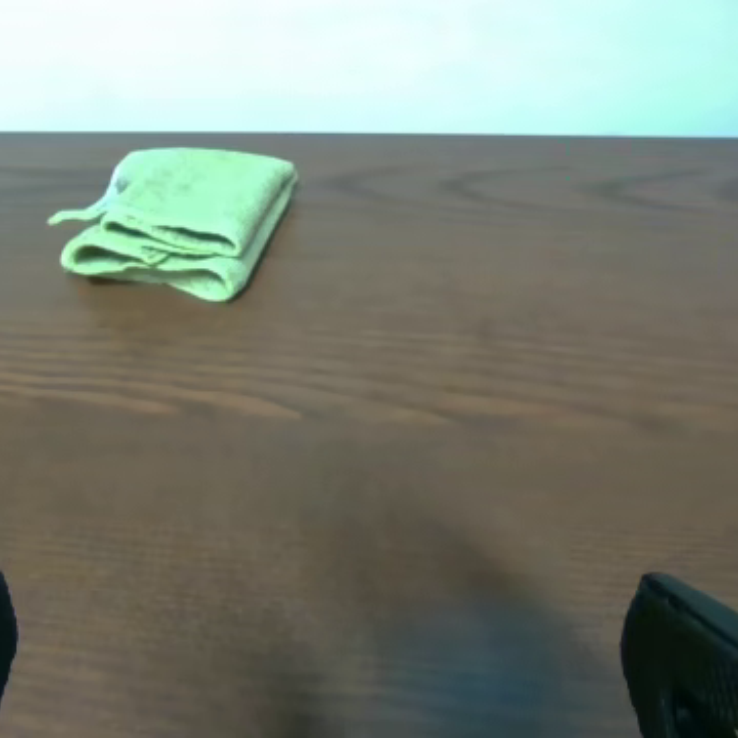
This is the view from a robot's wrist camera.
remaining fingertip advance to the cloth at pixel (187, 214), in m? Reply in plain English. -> Along the gripper's pointing direction, the cloth at pixel (187, 214) lies ahead of the fingertips by 0.332 m.
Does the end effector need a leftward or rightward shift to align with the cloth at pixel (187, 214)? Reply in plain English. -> Relative to the end effector, the cloth at pixel (187, 214) falls on the left.
